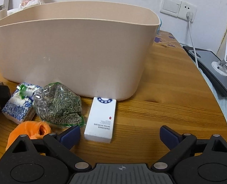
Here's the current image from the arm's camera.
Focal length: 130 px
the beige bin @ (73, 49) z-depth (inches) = 5.3
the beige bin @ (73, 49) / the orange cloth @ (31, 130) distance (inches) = 3.9
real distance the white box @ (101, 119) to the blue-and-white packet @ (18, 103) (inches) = 4.7
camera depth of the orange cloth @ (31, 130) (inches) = 4.9
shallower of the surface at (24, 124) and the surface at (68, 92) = surface at (24, 124)
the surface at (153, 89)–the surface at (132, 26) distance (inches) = 5.7
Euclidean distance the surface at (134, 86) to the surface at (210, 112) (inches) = 6.4
